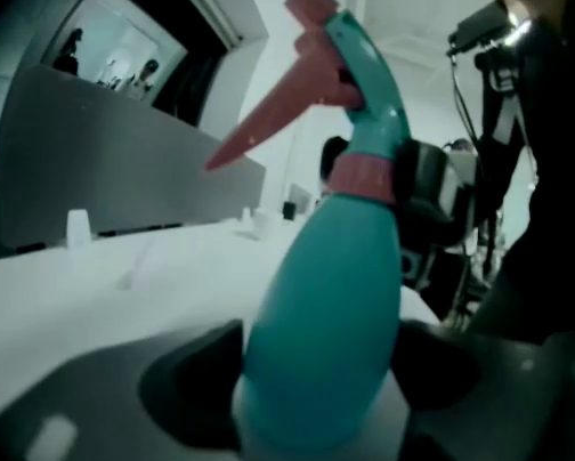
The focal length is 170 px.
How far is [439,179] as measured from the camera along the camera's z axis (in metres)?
0.060

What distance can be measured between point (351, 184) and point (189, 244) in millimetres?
349

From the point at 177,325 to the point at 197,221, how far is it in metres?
0.402

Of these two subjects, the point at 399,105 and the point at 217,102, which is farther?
the point at 217,102

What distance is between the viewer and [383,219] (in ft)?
0.219

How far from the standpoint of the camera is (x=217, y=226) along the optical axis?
1.742 feet

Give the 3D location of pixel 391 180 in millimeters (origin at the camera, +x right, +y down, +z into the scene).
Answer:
(47, -23, 68)

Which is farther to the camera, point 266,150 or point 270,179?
point 270,179

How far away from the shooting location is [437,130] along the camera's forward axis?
1.339 m

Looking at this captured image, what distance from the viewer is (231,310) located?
17.1 cm

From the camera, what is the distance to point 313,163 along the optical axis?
1.995m

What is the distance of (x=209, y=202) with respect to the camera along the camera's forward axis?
50.3cm

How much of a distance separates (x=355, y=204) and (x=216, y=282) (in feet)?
0.694

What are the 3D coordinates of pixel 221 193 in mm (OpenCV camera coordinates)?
(-212, -119, 544)

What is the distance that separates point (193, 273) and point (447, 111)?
2.655m

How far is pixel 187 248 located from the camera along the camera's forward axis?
1.026 ft

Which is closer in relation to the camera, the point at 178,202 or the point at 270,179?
the point at 178,202
